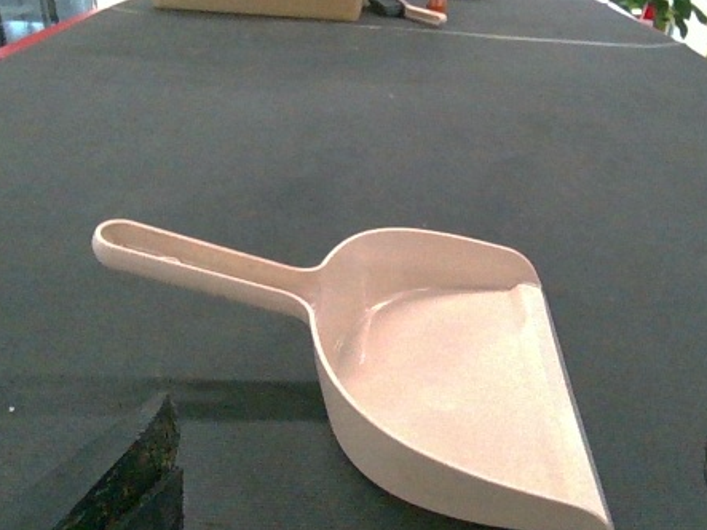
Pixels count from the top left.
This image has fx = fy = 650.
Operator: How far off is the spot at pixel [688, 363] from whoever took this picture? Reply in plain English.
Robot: The spot at pixel [688, 363] has a depth from the camera of 41.8 centimeters.
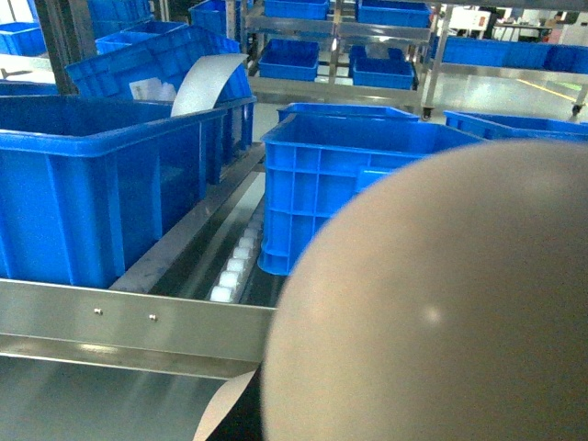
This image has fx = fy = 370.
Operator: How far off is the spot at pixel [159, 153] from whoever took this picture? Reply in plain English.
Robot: The spot at pixel [159, 153] has a depth from the camera of 47.4 centimeters.
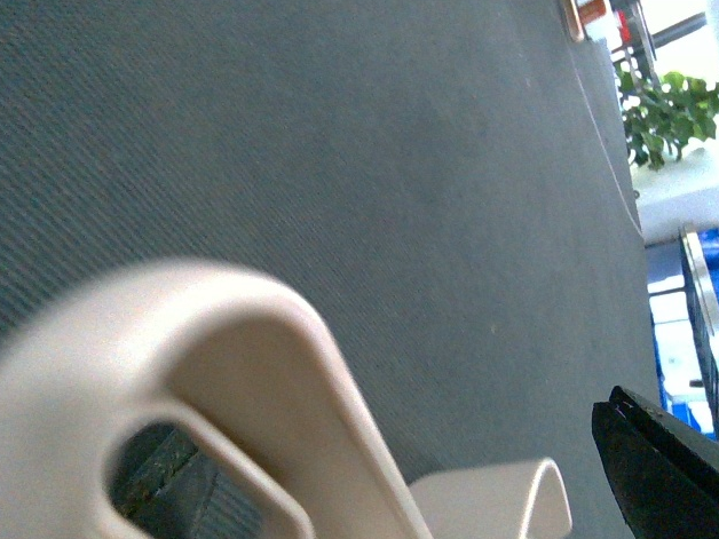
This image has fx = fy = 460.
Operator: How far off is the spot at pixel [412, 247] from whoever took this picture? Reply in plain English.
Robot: The spot at pixel [412, 247] has a depth from the camera of 25.2 centimeters.
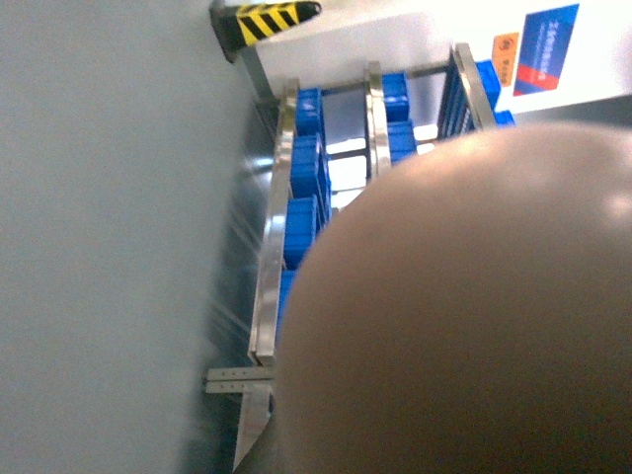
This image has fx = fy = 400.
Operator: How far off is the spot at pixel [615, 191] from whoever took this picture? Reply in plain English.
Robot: The spot at pixel [615, 191] has a depth from the camera of 6.1 centimeters.
